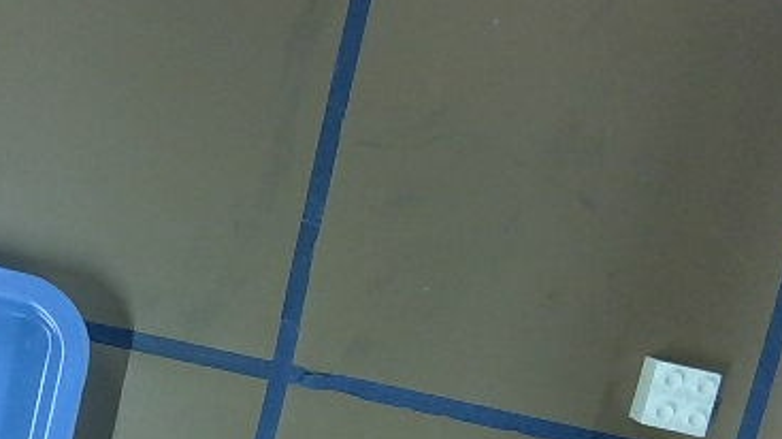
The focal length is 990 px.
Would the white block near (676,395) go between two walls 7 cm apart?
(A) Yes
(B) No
A
